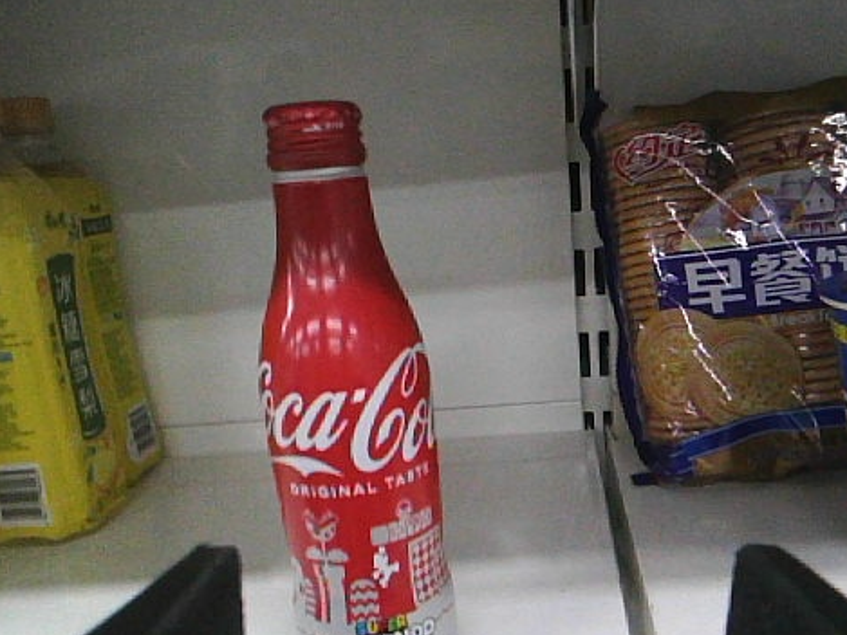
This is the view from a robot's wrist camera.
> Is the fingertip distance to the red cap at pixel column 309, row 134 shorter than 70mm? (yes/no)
no
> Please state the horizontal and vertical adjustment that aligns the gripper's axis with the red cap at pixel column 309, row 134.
left 46mm and up 48mm
